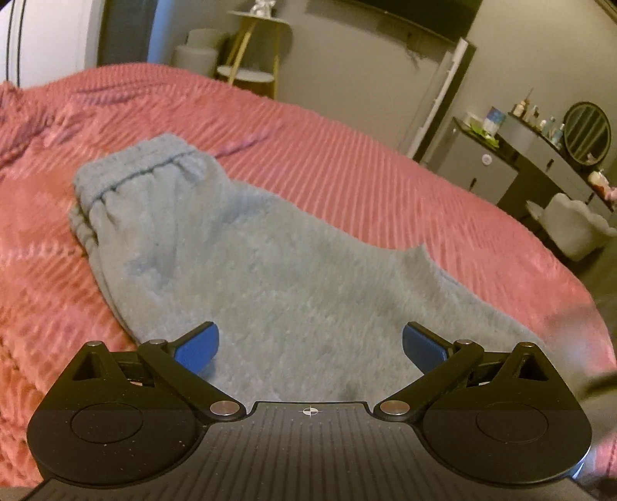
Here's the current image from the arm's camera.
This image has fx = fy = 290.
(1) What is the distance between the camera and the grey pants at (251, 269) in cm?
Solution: The grey pants at (251, 269) is at a depth of 25.3 cm.
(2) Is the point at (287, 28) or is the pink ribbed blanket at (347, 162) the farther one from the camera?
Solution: Between the point at (287, 28) and the pink ribbed blanket at (347, 162), the more distant from the lens is the point at (287, 28).
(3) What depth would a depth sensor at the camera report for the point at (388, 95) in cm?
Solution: The camera sees the point at (388, 95) at a depth of 177.5 cm.
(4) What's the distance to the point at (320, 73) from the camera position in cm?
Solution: The point at (320, 73) is at a depth of 182.5 cm.
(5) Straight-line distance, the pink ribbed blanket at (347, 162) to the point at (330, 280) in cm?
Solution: A string stretched from the pink ribbed blanket at (347, 162) to the point at (330, 280) would measure 29.7 cm.
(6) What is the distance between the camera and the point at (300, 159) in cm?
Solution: Looking through the camera, the point at (300, 159) is about 45.0 cm away.
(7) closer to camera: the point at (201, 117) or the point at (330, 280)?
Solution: Of the point at (201, 117) and the point at (330, 280), the shallower in depth is the point at (330, 280).
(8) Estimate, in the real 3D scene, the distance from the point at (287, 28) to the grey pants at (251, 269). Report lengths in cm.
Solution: The segment joining the point at (287, 28) and the grey pants at (251, 269) has a length of 222.8 cm.
